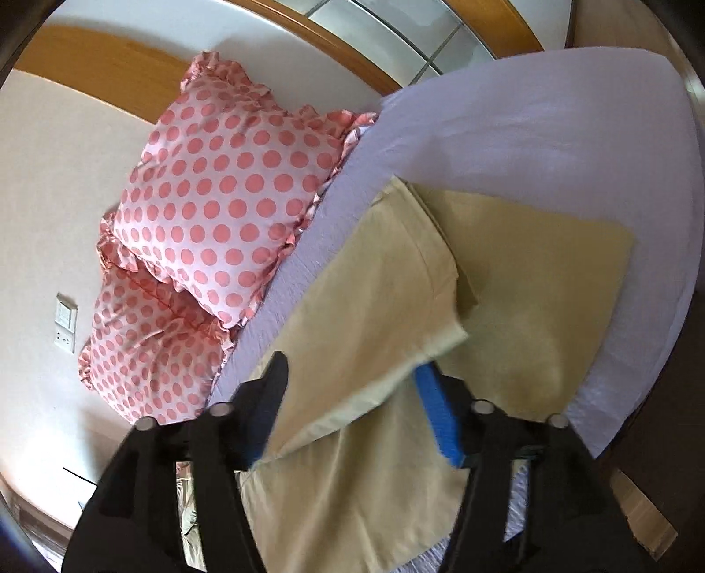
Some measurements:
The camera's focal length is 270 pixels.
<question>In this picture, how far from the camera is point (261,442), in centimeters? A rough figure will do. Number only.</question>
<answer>7</answer>
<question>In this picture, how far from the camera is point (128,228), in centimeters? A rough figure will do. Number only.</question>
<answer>37</answer>
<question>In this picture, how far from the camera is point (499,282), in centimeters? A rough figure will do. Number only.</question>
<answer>12</answer>
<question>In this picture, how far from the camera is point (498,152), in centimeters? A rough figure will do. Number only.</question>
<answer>15</answer>
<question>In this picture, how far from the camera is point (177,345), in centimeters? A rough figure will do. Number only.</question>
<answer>49</answer>
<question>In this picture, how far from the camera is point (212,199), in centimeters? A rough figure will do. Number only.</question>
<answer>35</answer>
